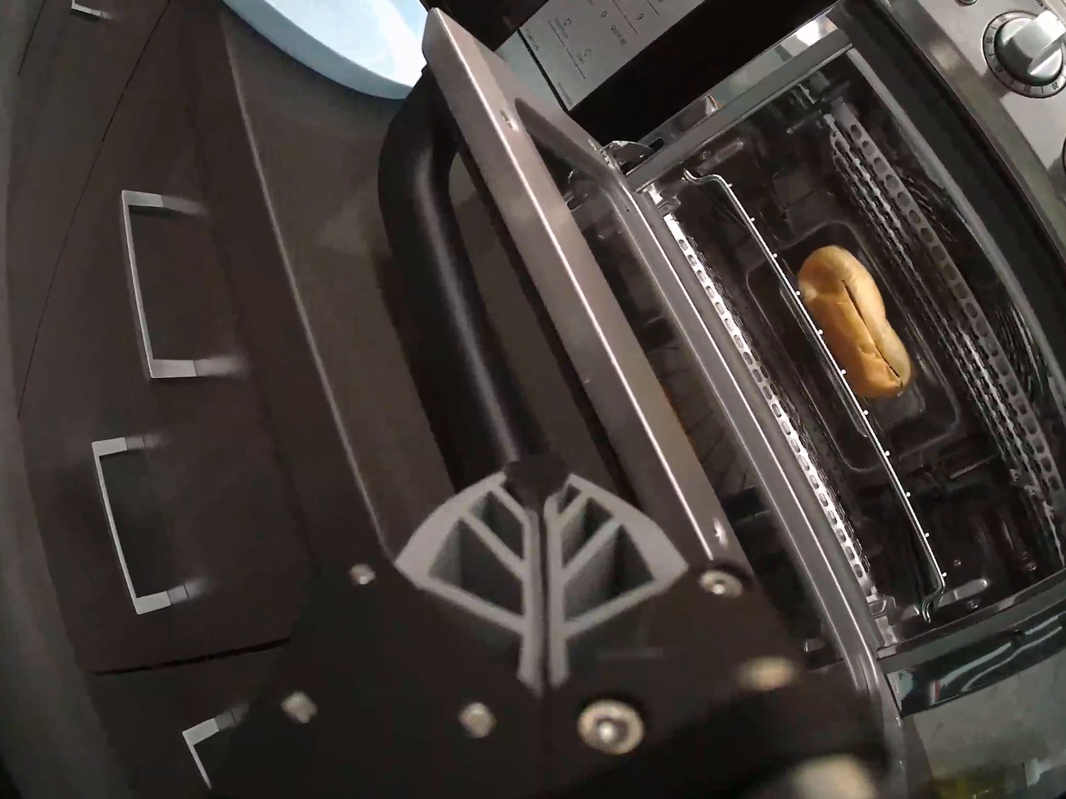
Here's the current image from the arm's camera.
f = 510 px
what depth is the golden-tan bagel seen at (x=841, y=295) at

Approximately 29.9 centimeters.

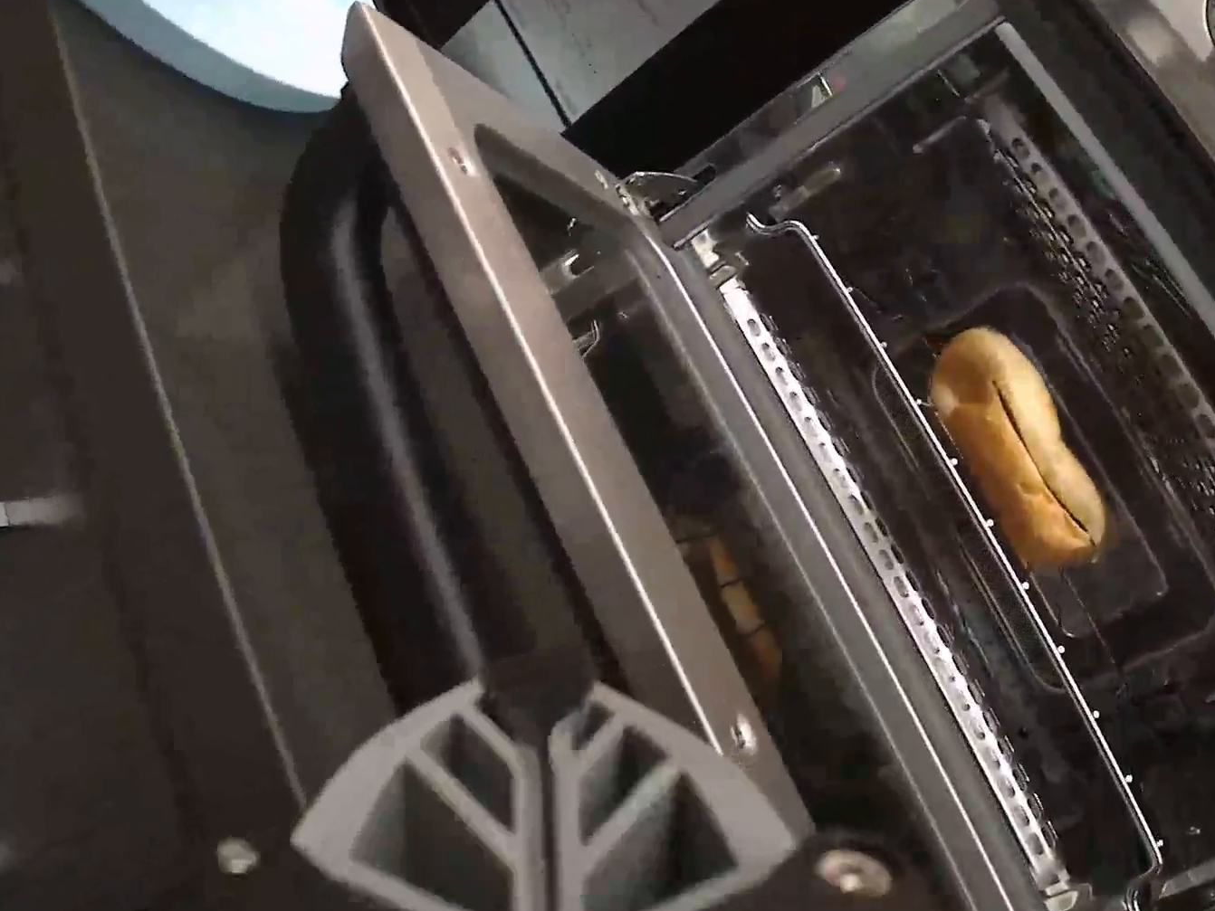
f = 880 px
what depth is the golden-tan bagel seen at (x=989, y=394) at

Approximately 33.7 centimeters.

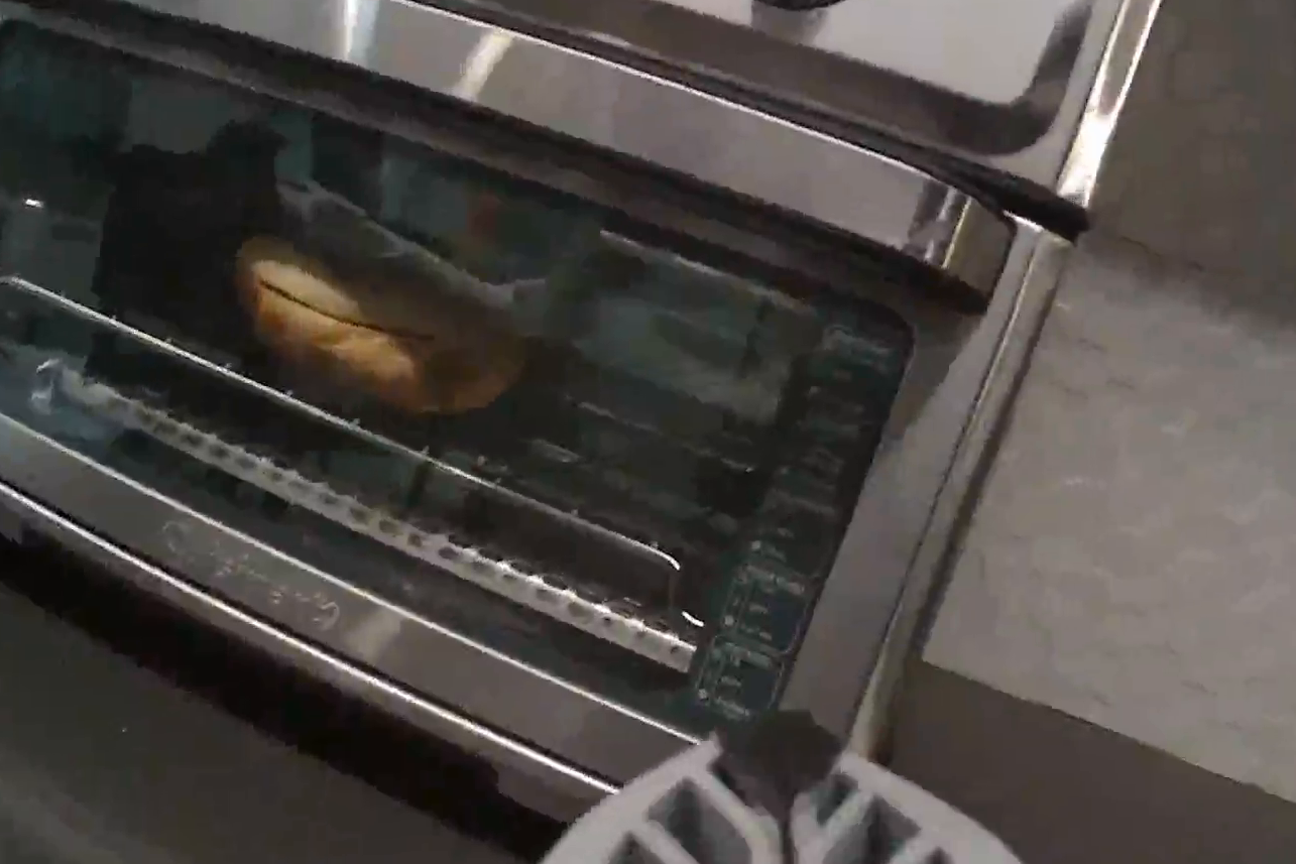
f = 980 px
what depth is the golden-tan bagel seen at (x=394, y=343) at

Approximately 29.1 centimeters.

